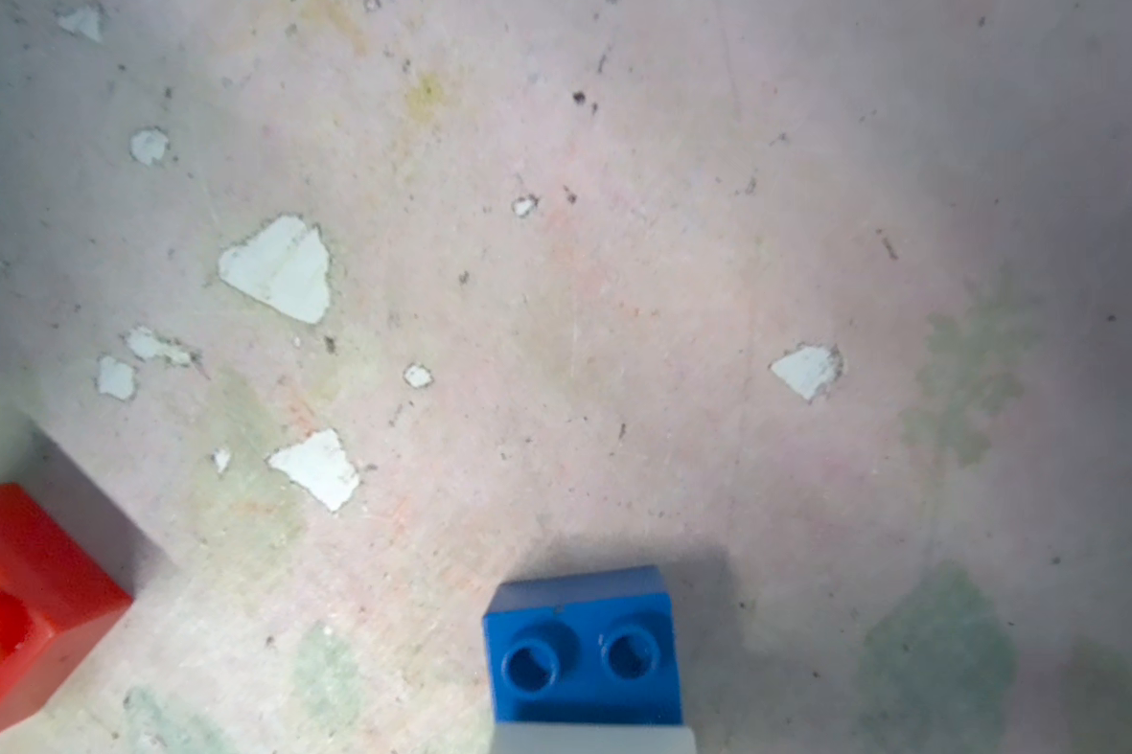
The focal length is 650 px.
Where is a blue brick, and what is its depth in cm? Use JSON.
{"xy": [580, 634], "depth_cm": 10.6}
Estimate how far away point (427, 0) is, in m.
0.12
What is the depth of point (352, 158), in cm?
12.2
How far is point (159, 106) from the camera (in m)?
0.12
